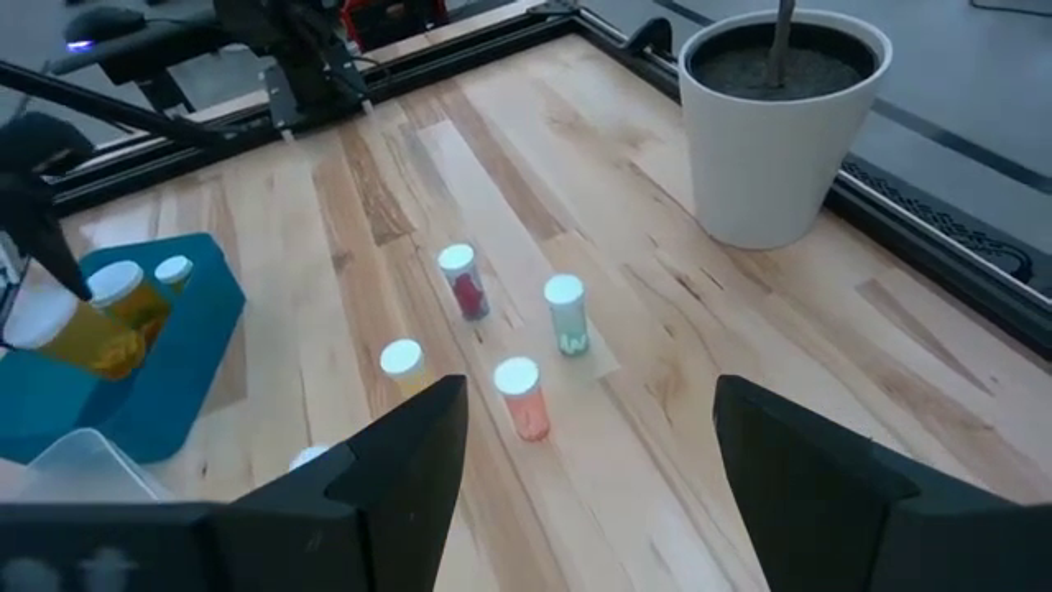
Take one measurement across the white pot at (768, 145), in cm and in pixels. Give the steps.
Real size ≈ 12.4 cm
Edges: (680, 76), (842, 156)
Apparent size = sqrt((842 - 680)^2 + (156 - 76)^2) = 181 px
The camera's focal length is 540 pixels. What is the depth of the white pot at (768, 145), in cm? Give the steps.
Depth = focal length * real size / apparent size = 540 * 12.4 / 181 = 37.0 cm
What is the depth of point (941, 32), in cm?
225.0
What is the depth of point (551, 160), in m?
0.567
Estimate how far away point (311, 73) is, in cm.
66.6
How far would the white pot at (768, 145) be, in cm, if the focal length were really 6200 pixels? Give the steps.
Depth = focal length * real size / apparent size = 6200 * 12.4 / 181 = 424.8 cm
